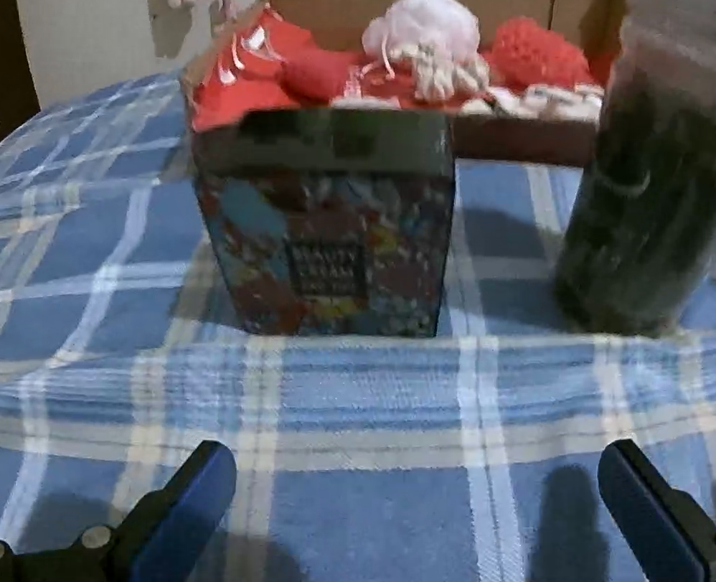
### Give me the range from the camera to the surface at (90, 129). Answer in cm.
31.8 centimeters

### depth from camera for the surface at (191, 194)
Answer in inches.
8.0 inches

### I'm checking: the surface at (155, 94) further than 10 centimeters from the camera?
yes

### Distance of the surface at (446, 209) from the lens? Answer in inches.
4.2 inches

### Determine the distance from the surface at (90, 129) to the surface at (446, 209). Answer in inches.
14.1 inches

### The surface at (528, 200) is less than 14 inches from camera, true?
yes

